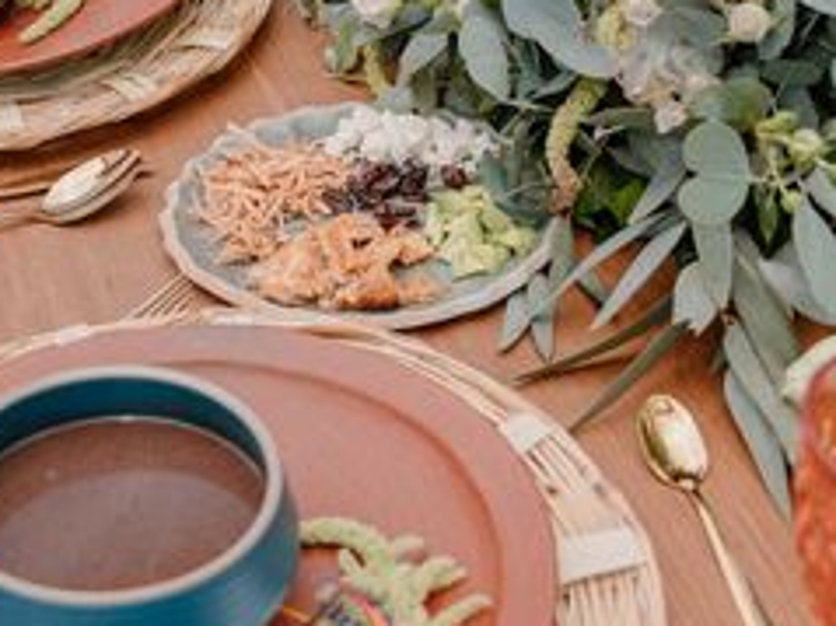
farther from camera (the plate of food at (355, 218) vs the terracotta plate at (330, 466)):
plate of food
the plate of food at (355, 218) length (cm):
18.2
distance from the plate of food at (355, 218) to the terracotta plate at (330, 466) (cm):
21.7
